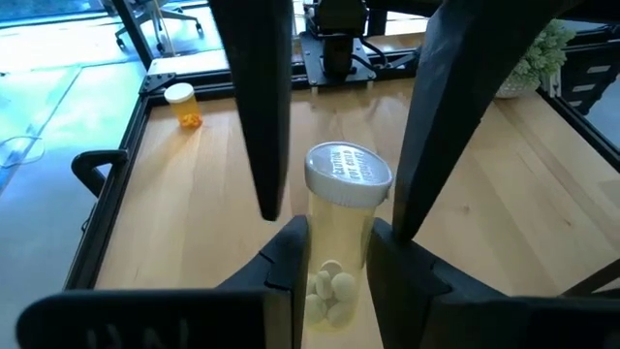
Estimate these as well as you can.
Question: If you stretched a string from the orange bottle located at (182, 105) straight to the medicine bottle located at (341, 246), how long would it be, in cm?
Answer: ~49.1 centimeters.

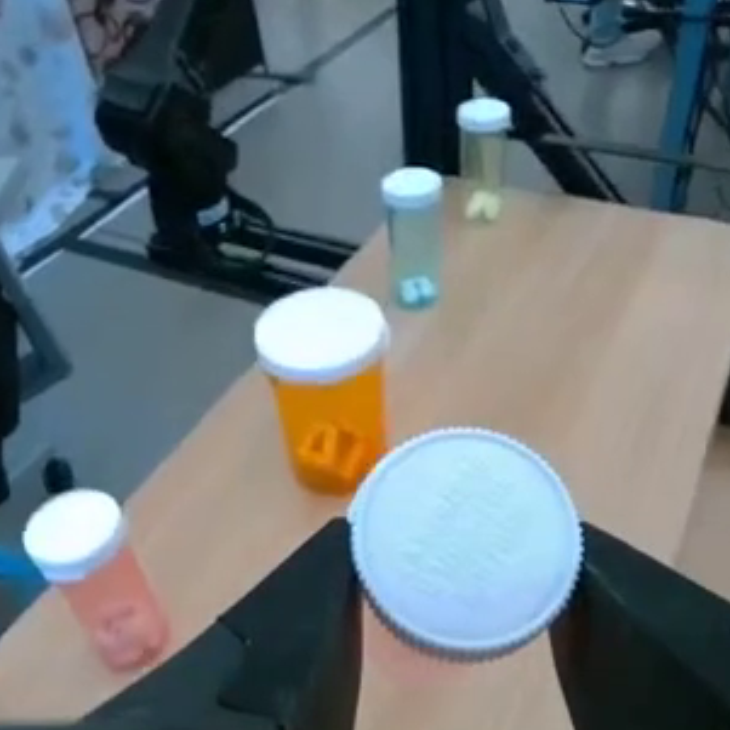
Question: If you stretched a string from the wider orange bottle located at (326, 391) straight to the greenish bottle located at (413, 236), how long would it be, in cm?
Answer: ~12.3 centimeters.

